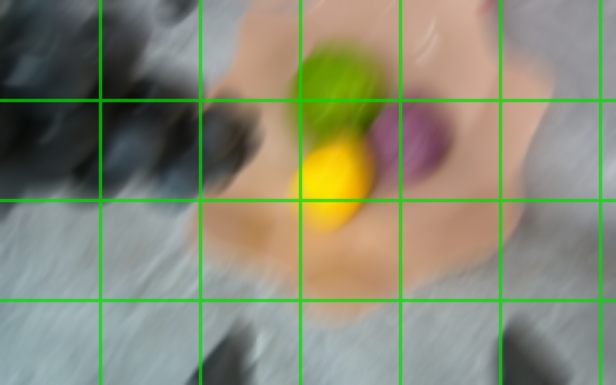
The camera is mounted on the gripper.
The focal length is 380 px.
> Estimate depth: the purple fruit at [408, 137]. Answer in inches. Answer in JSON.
{"result_in": 9.3}
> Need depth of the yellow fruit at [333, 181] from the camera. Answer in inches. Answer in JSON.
{"result_in": 9.7}
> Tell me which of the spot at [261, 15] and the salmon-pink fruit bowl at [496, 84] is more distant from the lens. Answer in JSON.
{"result": "spot at [261, 15]"}
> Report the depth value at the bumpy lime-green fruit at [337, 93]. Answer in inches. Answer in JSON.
{"result_in": 9.8}
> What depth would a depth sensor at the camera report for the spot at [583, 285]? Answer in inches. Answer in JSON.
{"result_in": 9.0}
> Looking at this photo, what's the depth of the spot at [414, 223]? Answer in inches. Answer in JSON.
{"result_in": 9.8}
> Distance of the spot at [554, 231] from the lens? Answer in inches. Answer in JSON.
{"result_in": 9.5}
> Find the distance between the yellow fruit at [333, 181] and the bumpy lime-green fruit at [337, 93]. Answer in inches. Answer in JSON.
{"result_in": 2.2}
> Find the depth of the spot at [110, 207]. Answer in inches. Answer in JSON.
{"result_in": 14.4}
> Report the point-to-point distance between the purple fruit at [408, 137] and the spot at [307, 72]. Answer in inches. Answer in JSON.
{"result_in": 3.3}
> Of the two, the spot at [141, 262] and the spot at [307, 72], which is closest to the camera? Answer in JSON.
{"result": "spot at [307, 72]"}
